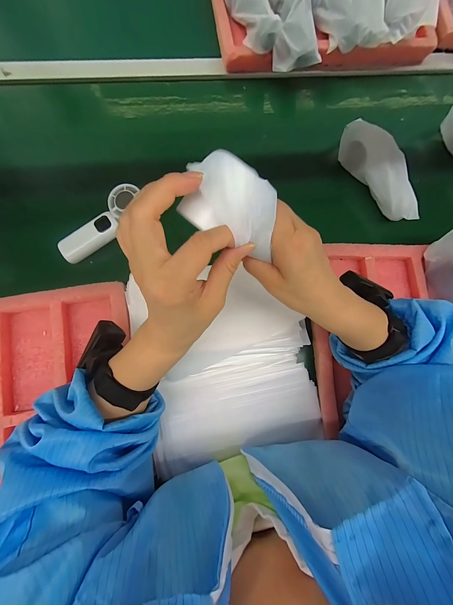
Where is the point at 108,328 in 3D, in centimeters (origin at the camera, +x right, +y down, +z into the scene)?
(-13.9, 3.1, 28.3)

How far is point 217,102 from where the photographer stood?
0.467 meters

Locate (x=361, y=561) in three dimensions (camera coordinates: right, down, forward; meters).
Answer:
(0.083, 0.160, 0.149)

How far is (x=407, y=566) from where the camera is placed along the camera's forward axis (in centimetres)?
13.9

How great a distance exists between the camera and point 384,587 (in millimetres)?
137

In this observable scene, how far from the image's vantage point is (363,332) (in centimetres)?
27.2

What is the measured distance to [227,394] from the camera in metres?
0.368

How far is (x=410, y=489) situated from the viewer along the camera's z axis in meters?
0.158

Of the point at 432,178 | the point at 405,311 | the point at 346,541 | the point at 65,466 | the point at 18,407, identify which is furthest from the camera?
the point at 432,178

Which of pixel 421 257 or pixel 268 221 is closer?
pixel 268 221

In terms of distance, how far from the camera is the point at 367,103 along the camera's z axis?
48.7 cm

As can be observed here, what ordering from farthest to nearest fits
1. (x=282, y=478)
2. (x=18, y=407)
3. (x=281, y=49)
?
(x=281, y=49) > (x=18, y=407) > (x=282, y=478)

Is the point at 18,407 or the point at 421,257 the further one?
the point at 421,257

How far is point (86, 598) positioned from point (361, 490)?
202 millimetres

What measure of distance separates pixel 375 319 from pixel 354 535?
198 millimetres

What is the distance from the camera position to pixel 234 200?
175 mm

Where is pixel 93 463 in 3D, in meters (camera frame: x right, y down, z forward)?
(-0.126, 0.152, 0.229)

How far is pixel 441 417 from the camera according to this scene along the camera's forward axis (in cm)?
20.9

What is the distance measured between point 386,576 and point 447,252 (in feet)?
1.308

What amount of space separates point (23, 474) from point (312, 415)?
343 millimetres

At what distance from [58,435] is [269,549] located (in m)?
0.208

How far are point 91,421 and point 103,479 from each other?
0.059 meters

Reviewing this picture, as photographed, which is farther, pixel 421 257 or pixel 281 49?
pixel 281 49
